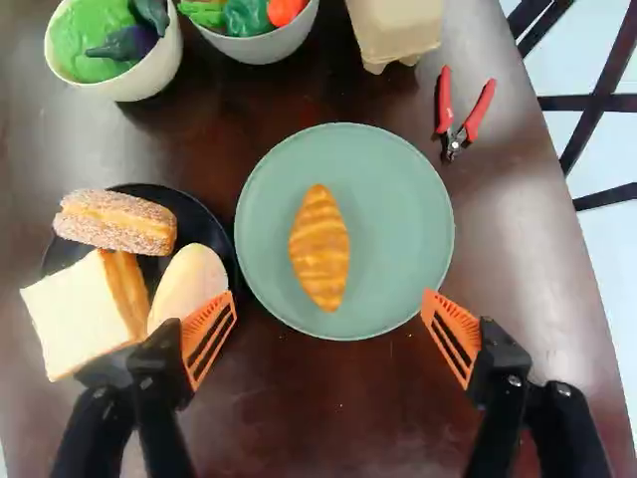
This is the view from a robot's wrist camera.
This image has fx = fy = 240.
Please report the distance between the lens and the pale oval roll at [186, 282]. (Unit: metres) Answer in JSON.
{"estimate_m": 0.241}

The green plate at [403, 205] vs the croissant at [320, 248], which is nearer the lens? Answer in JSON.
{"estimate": "croissant"}

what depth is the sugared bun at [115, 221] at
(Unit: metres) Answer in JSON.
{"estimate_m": 0.246}

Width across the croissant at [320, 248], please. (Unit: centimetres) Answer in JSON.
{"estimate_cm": 6.8}

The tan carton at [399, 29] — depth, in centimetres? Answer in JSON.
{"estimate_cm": 25.7}

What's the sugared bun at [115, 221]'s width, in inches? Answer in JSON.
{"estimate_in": 2.4}

